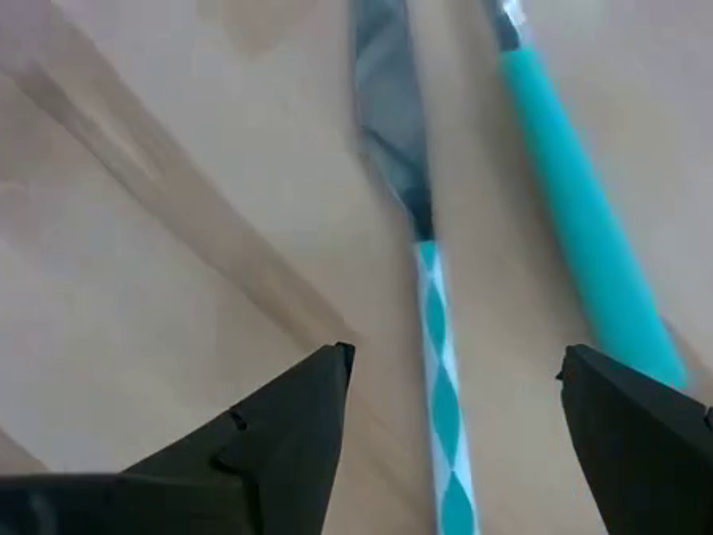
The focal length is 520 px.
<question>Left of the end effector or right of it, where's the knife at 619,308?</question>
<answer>right</answer>
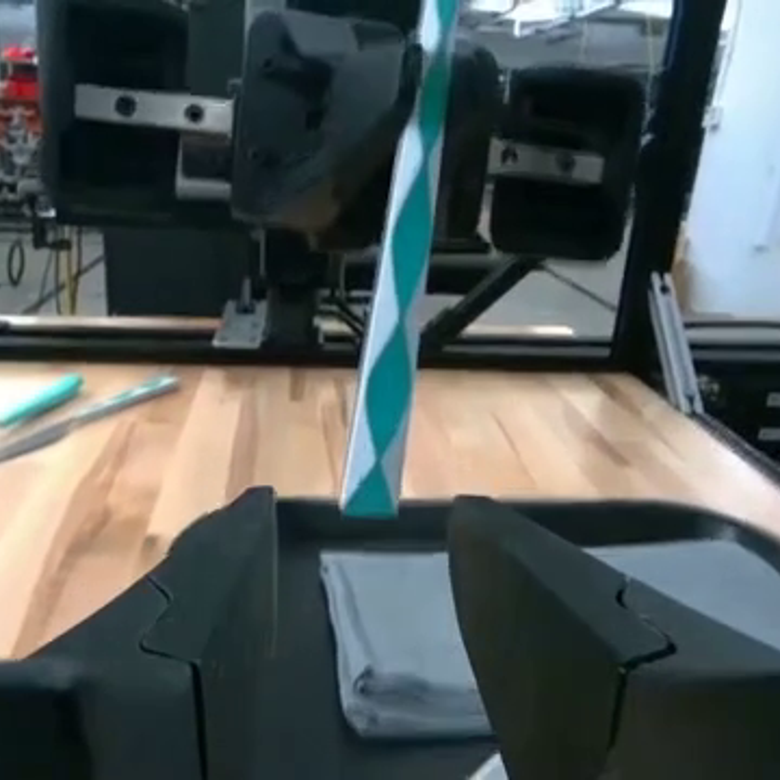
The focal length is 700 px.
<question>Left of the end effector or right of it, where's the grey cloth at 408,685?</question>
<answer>right</answer>
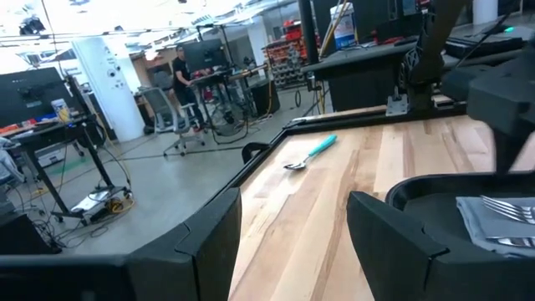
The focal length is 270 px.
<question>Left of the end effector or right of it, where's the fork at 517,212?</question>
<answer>right</answer>
